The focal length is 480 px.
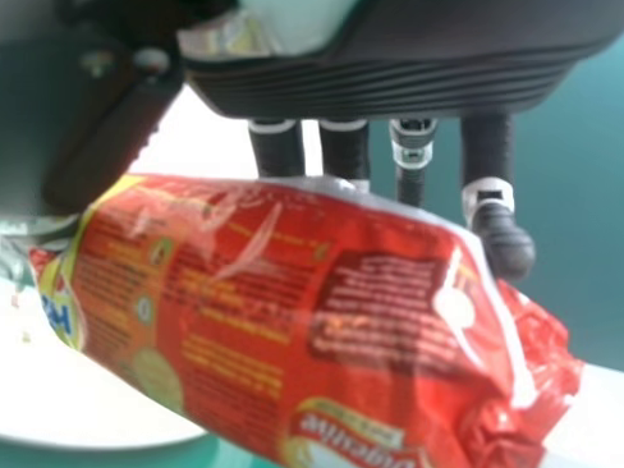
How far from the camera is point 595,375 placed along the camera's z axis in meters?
0.40

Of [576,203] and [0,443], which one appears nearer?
[0,443]

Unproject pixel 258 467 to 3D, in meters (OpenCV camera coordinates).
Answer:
(-0.031, 0.126, 0.244)

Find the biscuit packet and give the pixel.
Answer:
[267, 322]

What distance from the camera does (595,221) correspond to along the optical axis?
0.46 metres

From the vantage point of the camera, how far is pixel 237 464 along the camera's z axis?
24.0 centimetres

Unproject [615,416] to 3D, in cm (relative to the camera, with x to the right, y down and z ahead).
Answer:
(26.0, 15.9, 34.7)

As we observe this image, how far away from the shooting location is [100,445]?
18.0 centimetres

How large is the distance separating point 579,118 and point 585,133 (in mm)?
23

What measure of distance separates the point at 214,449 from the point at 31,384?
0.357 feet

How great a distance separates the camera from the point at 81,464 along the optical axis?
185 millimetres

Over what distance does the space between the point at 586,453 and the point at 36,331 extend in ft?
1.45

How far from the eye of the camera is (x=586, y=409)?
36.5cm

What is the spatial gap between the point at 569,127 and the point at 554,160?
46mm

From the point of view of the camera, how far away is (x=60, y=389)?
249 mm

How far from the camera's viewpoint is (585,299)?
438mm
